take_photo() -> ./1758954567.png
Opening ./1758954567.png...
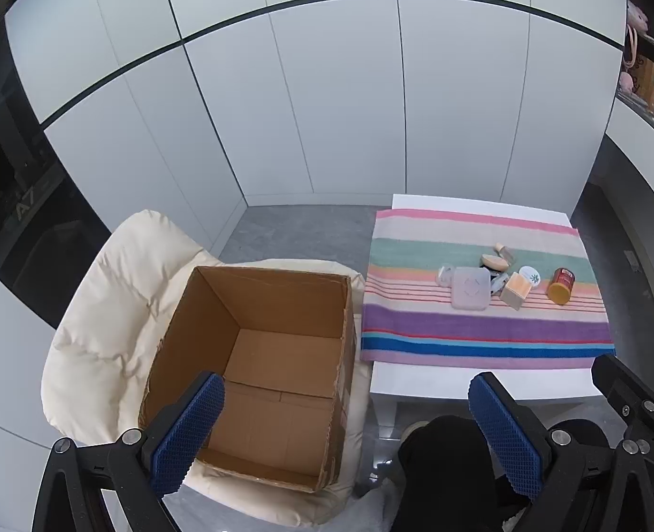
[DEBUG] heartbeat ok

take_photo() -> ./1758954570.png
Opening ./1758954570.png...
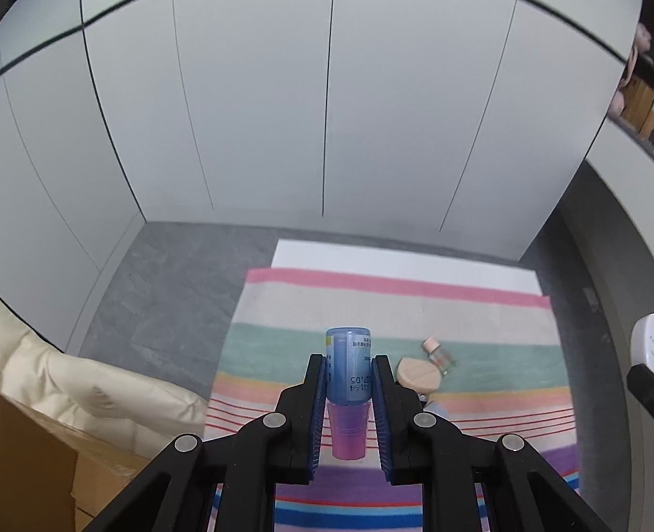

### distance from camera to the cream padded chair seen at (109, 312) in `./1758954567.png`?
Seen from the camera, the cream padded chair seen at (109, 312) in `./1758954567.png` lies at a depth of 462 mm.

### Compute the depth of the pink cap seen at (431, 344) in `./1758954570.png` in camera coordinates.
The photo places the pink cap seen at (431, 344) in `./1758954570.png` at a depth of 400 mm.

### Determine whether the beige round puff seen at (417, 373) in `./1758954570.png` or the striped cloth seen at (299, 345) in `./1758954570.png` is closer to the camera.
Between the striped cloth seen at (299, 345) in `./1758954570.png` and the beige round puff seen at (417, 373) in `./1758954570.png`, the nearer to the camera turns out to be the beige round puff.

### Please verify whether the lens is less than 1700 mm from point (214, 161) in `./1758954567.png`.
yep

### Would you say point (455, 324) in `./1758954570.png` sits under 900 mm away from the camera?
yep

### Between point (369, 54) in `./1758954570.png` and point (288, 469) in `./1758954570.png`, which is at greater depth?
Of point (369, 54) in `./1758954570.png` and point (288, 469) in `./1758954570.png`, the one farther from the camera is point (369, 54) in `./1758954570.png`.

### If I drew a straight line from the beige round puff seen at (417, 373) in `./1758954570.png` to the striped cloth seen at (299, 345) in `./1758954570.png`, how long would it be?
Between the beige round puff seen at (417, 373) in `./1758954570.png` and the striped cloth seen at (299, 345) in `./1758954570.png`, the distance is 174 mm.

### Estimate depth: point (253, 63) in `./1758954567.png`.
Seen from the camera, point (253, 63) in `./1758954567.png` lies at a depth of 979 mm.

